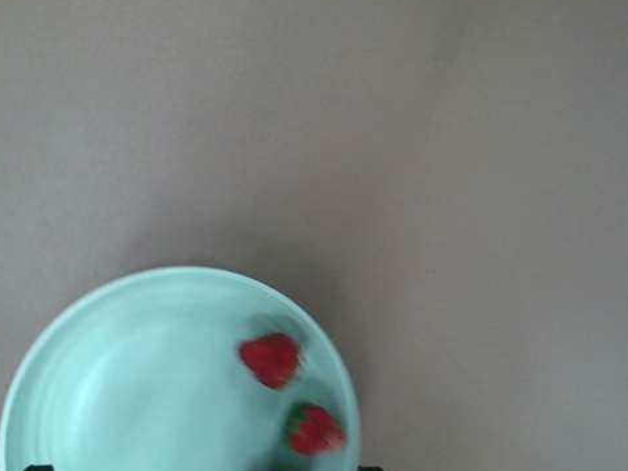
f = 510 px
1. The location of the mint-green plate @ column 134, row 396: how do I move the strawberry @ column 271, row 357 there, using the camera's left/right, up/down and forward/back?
Left 78mm / down 24mm / forward 11mm
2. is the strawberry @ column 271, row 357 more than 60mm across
No
